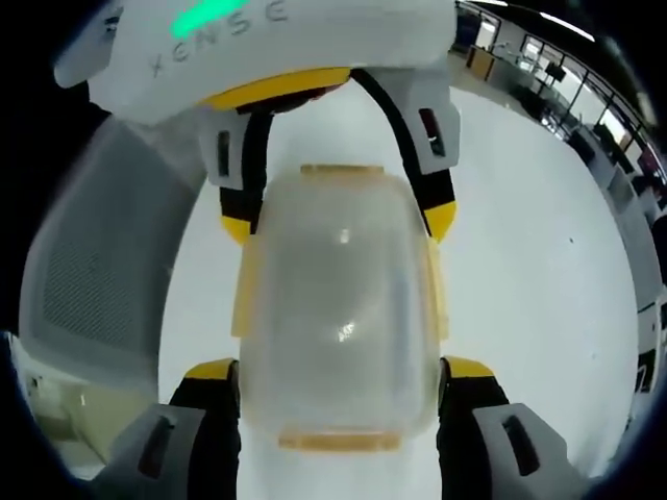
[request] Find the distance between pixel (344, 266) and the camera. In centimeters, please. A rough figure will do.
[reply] Approximately 17 cm.
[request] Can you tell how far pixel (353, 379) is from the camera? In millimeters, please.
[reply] Around 135 mm.
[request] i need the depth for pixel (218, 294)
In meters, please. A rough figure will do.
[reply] Close to 0.19 m.
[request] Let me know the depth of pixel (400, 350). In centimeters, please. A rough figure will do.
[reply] That's 14 cm.
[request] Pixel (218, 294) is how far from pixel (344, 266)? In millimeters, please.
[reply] Best guess: 124 mm.
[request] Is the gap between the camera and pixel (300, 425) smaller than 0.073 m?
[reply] No.
